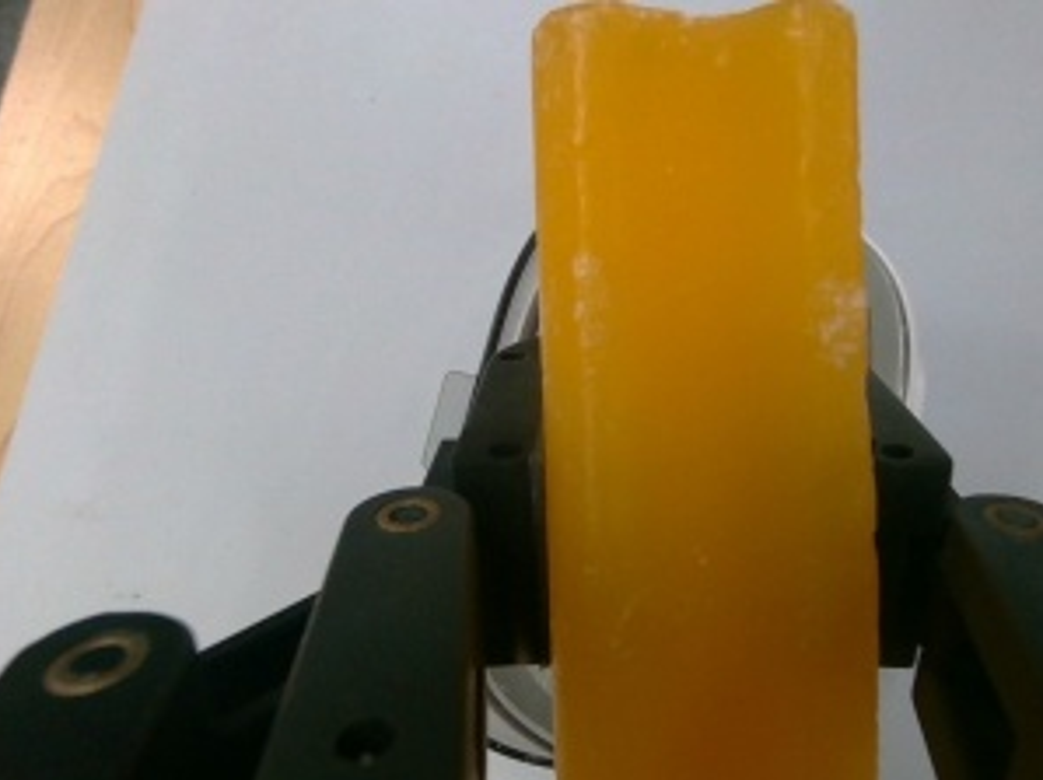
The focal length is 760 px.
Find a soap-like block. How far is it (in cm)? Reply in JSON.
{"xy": [698, 197], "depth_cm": 7.7}
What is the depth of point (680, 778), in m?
0.077
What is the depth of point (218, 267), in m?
0.227
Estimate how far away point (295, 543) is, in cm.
21.5
